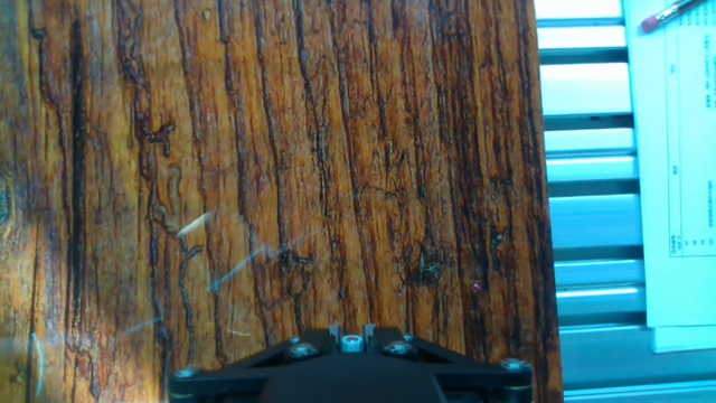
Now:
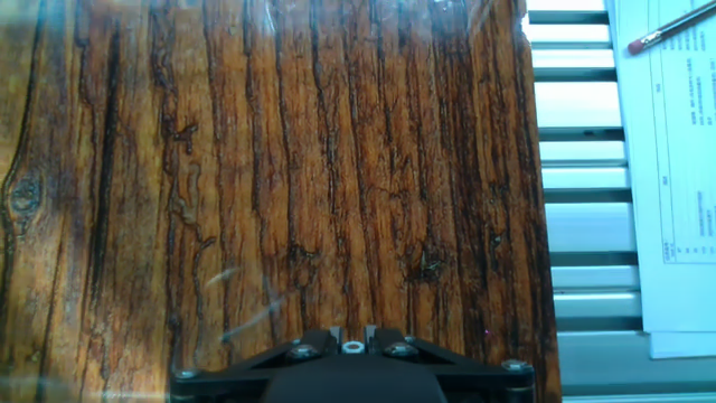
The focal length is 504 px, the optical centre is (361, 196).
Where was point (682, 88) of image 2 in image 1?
[697, 69]
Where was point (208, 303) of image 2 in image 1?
[198, 316]
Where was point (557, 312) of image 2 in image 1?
[560, 310]
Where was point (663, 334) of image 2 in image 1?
[667, 328]
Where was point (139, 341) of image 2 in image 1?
[128, 357]
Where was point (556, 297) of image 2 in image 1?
[559, 294]
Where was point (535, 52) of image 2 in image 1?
[541, 30]
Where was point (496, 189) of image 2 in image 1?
[498, 184]
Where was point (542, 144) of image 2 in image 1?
[546, 134]
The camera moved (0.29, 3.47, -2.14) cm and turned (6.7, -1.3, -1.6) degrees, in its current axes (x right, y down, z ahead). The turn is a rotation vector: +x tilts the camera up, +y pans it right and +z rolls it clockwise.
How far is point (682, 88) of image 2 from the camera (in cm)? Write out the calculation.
Match in image 1: (697, 69)
Lens distortion: small
With the camera's turn undone = (697, 69) rotated by (-6.7, 1.3, 1.6) degrees = (709, 138)
Shift in y = 138 - 88 = 50 px
Pixels from centre = 138 - 196 = -58 px
Depth = (focal length * move down - pixels from centre * move ahead) / shift = (504 * 3.47 - (-58) * (-2.14)) / 50 = (1748.88 - 124.12) / 50 = 1624.76 / 50 = 32.5 cm
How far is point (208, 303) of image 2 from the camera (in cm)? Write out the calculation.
Match in image 1: (198, 316)
Lens distortion: small
With the camera's turn undone = (198, 316) rotated by (-6.7, 1.3, 1.6) degrees = (201, 375)
Shift in y = 375 - 303 = 72 px
Pixels from centre = 375 - 196 = 179 px
Depth = (focal length * move down - pixels from centre * move ahead) / shift = (504 * 3.47 - 179 * (-2.14)) / 72 = (1748.88 - (-383.06)) / 72 = 2131.94 / 72 = 29.6 cm
